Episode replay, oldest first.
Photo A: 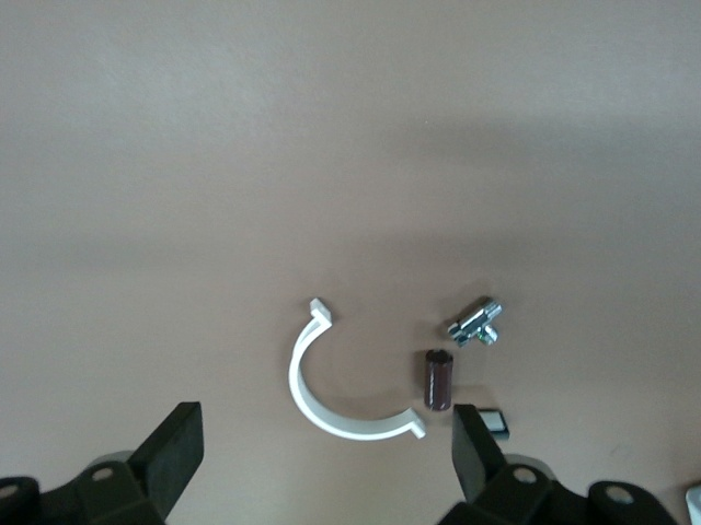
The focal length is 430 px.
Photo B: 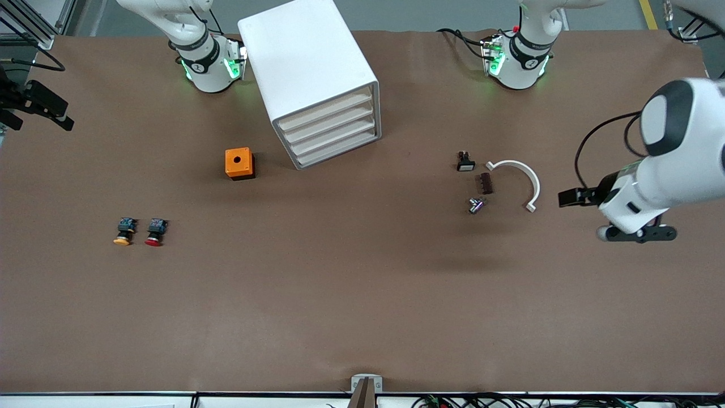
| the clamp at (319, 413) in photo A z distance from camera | 18.5in |
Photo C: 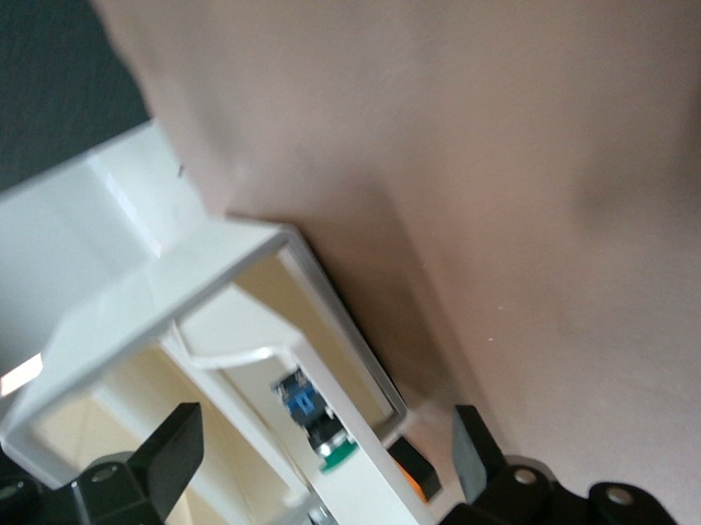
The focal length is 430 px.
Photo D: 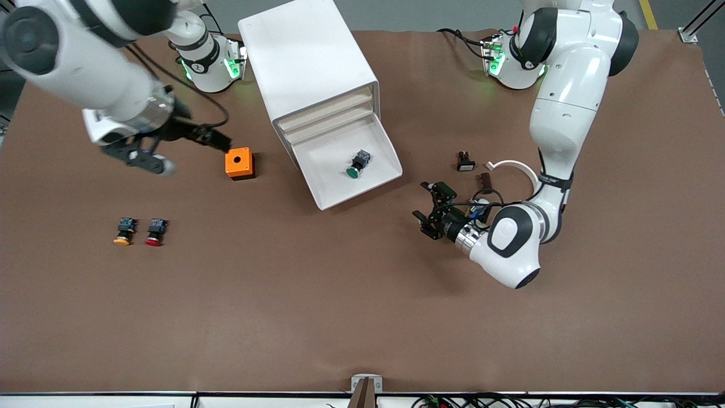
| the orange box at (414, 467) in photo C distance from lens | 23.7in |
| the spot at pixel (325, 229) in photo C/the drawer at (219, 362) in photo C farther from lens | The spot at pixel (325, 229) in photo C |
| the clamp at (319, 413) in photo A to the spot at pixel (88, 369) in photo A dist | 10.3in |
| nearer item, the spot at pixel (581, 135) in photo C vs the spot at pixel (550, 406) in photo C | The spot at pixel (581, 135) in photo C |
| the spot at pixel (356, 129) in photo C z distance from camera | 9.2in |
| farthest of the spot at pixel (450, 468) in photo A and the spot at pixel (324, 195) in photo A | The spot at pixel (450, 468) in photo A |
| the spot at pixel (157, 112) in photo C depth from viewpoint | 25.8in |
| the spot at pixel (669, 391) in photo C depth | 6.5in |
